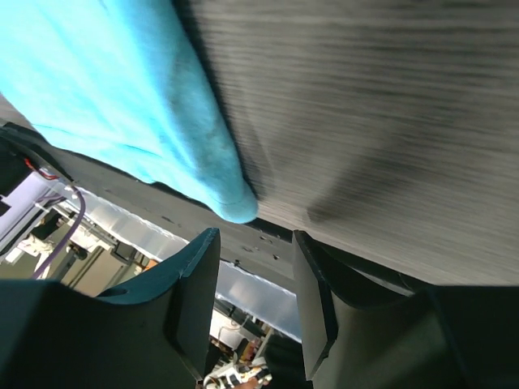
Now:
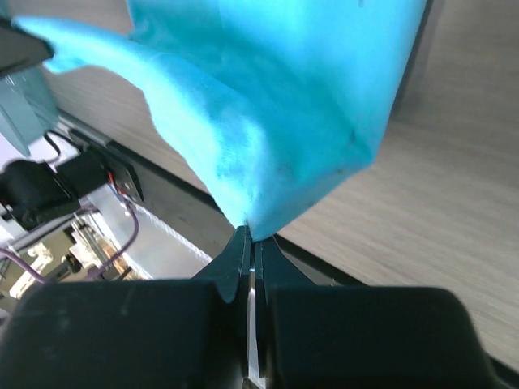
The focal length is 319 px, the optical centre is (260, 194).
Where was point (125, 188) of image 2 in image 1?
[50, 172]
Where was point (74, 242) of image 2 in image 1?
[72, 231]
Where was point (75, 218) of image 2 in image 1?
[43, 211]
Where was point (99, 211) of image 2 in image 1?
[66, 198]
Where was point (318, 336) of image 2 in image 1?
on the gripper
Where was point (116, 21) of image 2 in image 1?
out of view
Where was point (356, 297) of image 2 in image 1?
on the gripper
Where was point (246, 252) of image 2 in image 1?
on the gripper
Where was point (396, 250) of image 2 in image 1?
[298, 183]
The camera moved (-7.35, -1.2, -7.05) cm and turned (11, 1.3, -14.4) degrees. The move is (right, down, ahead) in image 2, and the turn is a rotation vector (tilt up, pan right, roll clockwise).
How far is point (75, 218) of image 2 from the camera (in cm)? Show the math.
In image 1: (43, 211)
Lens distortion: small
Corrected for the turn = (43, 211) rotated by (-11, -1.3, 14.4) degrees = (24, 216)
Parallax in x = 24 - 75 = -51 px
Pixels from centre = 24 - 260 = -236 px
Depth = (focal length · move right - pixels from centre · move ahead) / parallax = (319 · (-7.35) - (-236) · (-7.05)) / (-51) = (-2344.65 - 1663.8) / (-51) = -4008.45 / (-51) = 78.6 cm
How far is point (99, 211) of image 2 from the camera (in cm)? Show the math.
In image 1: (66, 198)
Lens distortion: small
Corrected for the turn = (66, 198) rotated by (-11, -1.3, 14.4) degrees = (52, 209)
Parallax in x = 52 - 99 = -47 px
Pixels from centre = 52 - 260 = -208 px
Depth = (focal length · move right - pixels from centre · move ahead) / parallax = (319 · (-7.35) - (-208) · (-7.05)) / (-47) = (-2344.65 - 1466.4) / (-47) = -3811.05 / (-47) = 81.1 cm
